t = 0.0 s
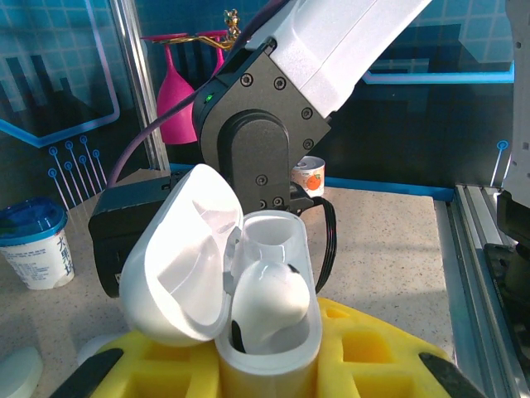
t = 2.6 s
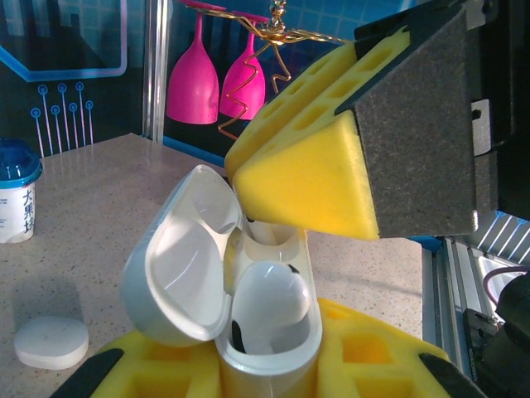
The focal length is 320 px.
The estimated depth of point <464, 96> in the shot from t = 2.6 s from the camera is 0.08 meters.
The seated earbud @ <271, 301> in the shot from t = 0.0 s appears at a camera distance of 0.06 meters.
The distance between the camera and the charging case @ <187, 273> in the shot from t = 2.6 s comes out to 0.06 meters.
